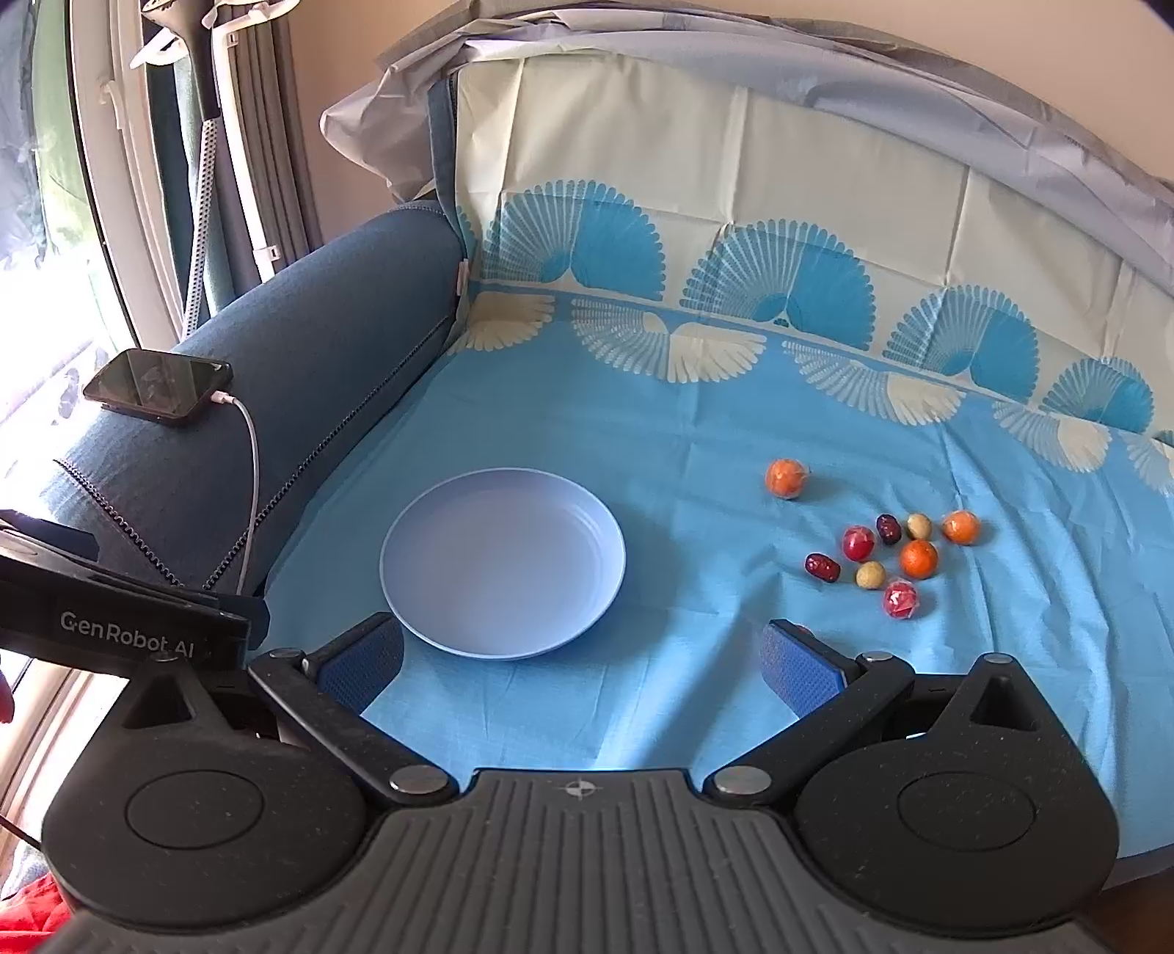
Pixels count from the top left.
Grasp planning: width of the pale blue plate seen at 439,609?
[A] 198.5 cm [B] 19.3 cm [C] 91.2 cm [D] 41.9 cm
B

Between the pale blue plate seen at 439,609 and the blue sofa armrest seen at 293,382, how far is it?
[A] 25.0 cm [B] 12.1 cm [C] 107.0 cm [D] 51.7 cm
A

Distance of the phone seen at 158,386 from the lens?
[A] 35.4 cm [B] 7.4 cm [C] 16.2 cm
A

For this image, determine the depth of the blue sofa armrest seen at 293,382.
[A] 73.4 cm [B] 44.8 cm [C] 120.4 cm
B

